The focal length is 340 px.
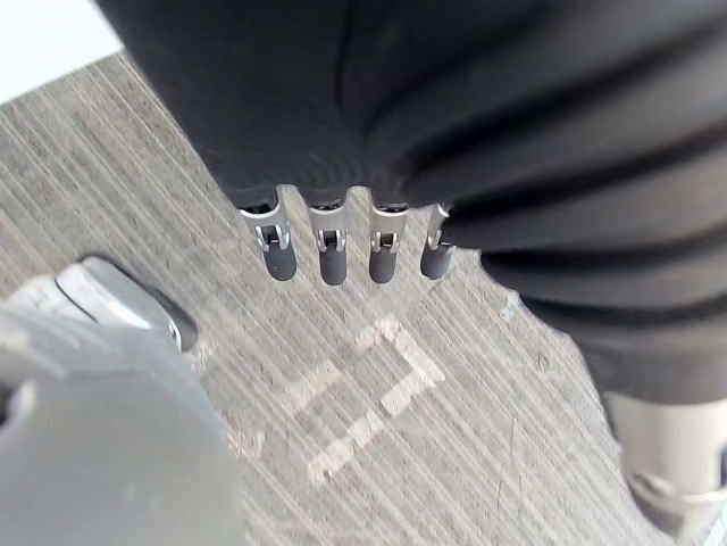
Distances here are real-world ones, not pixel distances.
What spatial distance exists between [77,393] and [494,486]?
2.181ft

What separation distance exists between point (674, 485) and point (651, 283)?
0.057 m

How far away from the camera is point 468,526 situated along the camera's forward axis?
609 millimetres

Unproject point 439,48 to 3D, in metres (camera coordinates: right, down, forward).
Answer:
(0.010, -0.036, 0.052)

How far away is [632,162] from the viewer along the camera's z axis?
2.19 inches

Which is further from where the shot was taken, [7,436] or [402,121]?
[7,436]

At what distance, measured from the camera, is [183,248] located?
524 millimetres

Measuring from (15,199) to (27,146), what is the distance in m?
0.080

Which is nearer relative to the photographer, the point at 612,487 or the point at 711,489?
the point at 711,489

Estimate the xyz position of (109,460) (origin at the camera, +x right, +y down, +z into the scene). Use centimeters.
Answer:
(-14.5, 9.7, 18.8)

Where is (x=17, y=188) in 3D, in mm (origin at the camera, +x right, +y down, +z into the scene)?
(-484, -130, 463)

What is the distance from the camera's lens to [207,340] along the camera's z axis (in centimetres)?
51.9

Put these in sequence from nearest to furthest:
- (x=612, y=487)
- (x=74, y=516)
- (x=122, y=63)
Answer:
1. (x=74, y=516)
2. (x=122, y=63)
3. (x=612, y=487)

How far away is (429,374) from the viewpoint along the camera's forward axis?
623 millimetres

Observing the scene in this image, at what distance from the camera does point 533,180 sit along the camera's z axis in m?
0.064

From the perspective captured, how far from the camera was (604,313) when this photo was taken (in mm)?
70

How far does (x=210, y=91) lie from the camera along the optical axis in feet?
0.210

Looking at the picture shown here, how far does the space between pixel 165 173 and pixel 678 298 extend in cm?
61.6

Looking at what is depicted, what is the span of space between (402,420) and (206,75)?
1.990 feet

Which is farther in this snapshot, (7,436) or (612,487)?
(612,487)

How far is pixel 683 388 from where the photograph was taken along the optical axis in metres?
0.068

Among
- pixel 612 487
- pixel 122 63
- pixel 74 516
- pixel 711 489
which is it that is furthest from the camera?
pixel 612 487

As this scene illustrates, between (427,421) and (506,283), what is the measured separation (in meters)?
0.586
